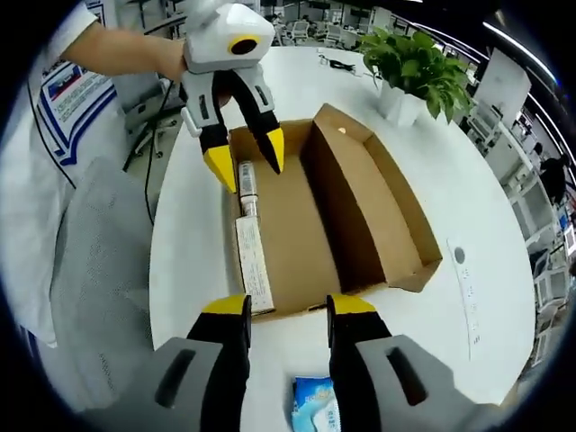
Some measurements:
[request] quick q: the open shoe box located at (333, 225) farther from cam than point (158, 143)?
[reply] No
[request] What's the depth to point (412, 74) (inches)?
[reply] The distance between the lens and point (412, 74) is 10.9 in.
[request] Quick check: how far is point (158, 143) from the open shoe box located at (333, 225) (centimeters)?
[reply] The vector from point (158, 143) to the open shoe box located at (333, 225) has a length of 200.6 cm.
